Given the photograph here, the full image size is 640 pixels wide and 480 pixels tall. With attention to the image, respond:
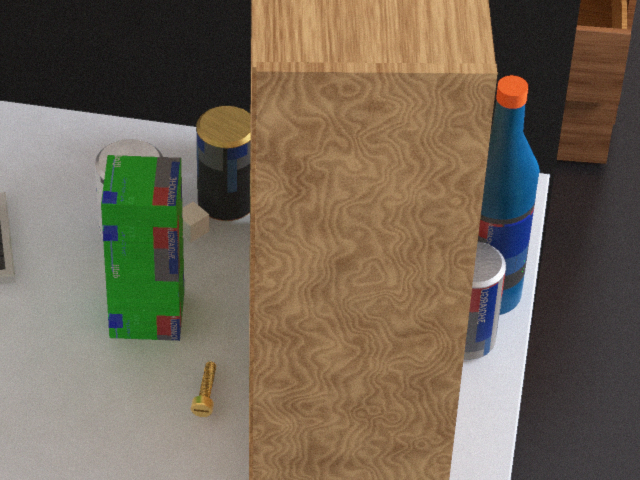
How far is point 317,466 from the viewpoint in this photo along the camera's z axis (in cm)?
206.7

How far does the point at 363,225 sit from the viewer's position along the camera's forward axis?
1828mm

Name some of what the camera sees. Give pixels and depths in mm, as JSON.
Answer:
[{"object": "bolt", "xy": [203, 399], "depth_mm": 2211}, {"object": "box", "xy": [143, 247], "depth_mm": 2191}]

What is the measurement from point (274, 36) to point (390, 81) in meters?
0.10

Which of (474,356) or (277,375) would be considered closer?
(277,375)

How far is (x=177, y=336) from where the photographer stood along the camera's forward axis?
2.29m

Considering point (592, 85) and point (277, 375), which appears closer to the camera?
point (277, 375)

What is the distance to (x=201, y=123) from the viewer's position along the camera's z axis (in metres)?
2.35

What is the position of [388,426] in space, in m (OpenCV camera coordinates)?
(0.064, 0.175, 2.025)

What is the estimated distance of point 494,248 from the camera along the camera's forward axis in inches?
87.95

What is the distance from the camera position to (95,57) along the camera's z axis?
9.357 ft

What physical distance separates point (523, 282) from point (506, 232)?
4.44 inches

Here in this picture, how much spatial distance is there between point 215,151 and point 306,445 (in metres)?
0.42

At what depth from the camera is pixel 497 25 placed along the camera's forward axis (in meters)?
2.70

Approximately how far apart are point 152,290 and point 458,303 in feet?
1.47

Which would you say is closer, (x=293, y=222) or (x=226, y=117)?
(x=293, y=222)

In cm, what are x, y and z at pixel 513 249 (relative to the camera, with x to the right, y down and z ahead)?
(20.3, 1.0, 226.1)

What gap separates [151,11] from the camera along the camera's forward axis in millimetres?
2778
